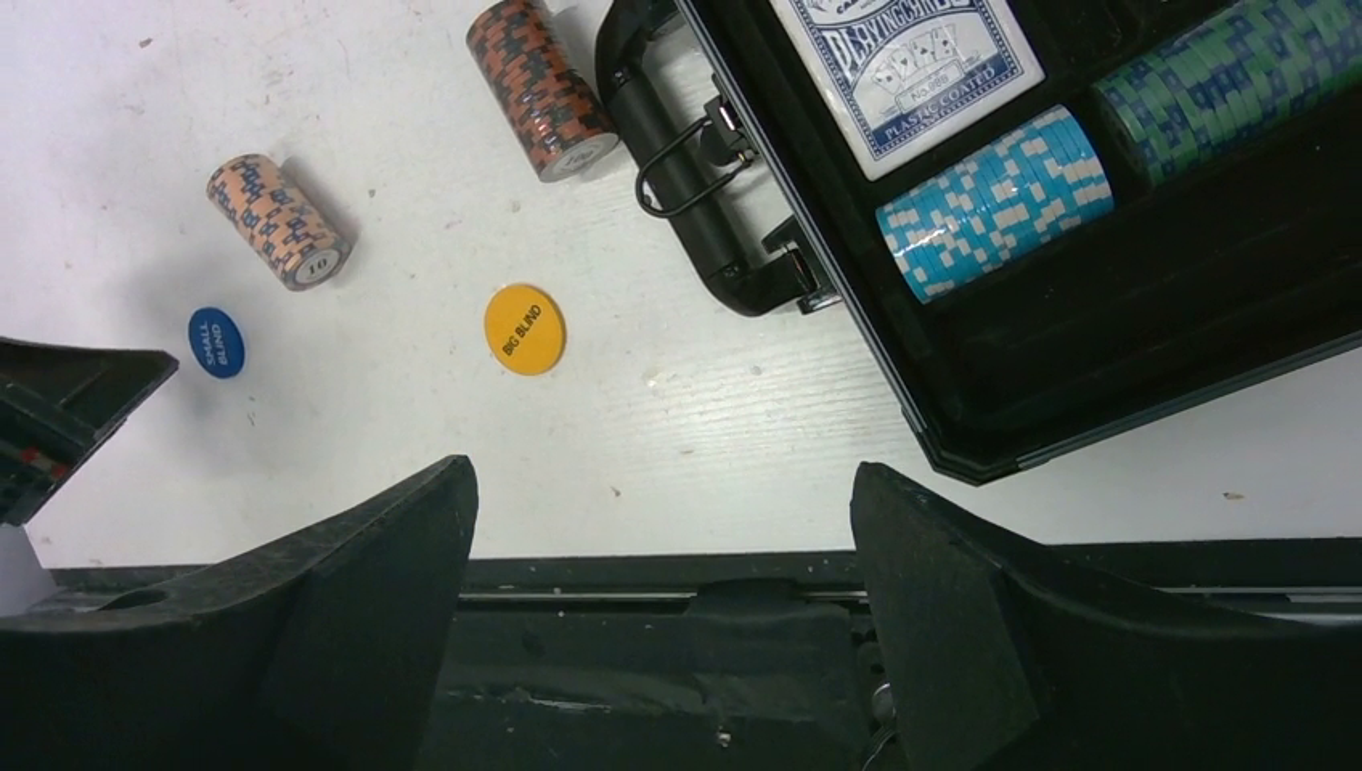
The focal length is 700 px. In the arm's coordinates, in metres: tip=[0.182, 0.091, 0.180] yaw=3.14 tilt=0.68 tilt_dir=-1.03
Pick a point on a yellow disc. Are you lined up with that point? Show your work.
Yellow disc: pixel (522, 322)
Spot straight below the gripper: (824, 313)
Gap right in the picture ≈ -0.155 m
Gap up in the picture ≈ -0.016 m
Picture right, in the arm's axes = (cos(yaw), sin(yaw)) = (cos(3.14), sin(3.14)) = (-1.000, 0.002)
Picture up, in the arm's axes = (-sin(yaw), cos(yaw)) = (-0.002, -1.000)
Move = gap right · picture right + gap up · picture up = -0.155 · (-1.000, 0.002) + (-0.016) · (-0.002, -1.000) = (0.155, 0.016) m
Goal = tip + move = (0.182, 0.091) + (0.155, 0.016) = (0.337, 0.107) m
Length of the move = √(0.155² + 0.016²) = 0.156 m
Lined up (within 0.02 m)? 0.156 ≥ 0.02, so no
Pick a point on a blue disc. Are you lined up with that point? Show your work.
Blue disc: pixel (214, 336)
Spot straight below the gripper: (824, 313)
Gap right in the picture ≈ -0.405 m
Gap up in the picture ≈ -0.047 m
Picture right, in the arm's axes = (cos(yaw), sin(yaw)) = (cos(3.14), sin(3.14)) = (-1.000, 0.002)
Picture up, in the arm's axes = (-sin(yaw), cos(yaw)) = (-0.002, -1.000)
Move = gap right · picture right + gap up · picture up = -0.405 · (-1.000, 0.002) + (-0.047) · (-0.002, -1.000) = (0.405, 0.046) m
Goal = tip + move = (0.182, 0.091) + (0.405, 0.046) = (0.587, 0.137) m
Length of the move = √(0.405² + 0.046²) = 0.408 m
Lined up (within 0.02 m)? 0.408 ≥ 0.02, so no
